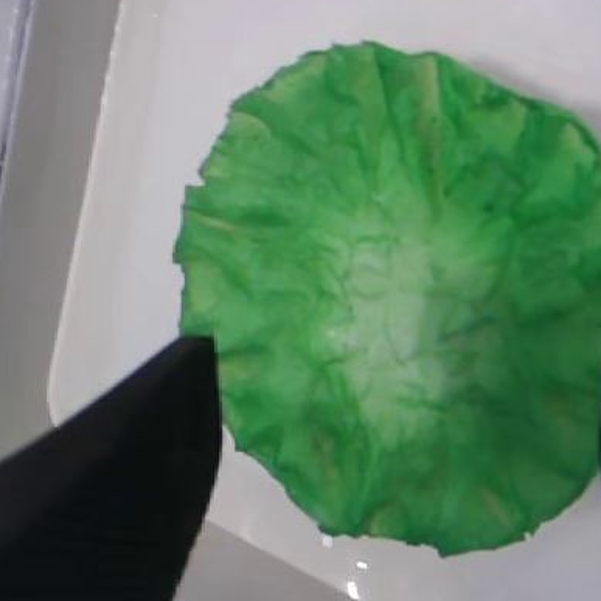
Q1. gripper pushed 3 centimetres where it points... still short of the lettuce near (409, 354)? (Y/N)
A1. Y

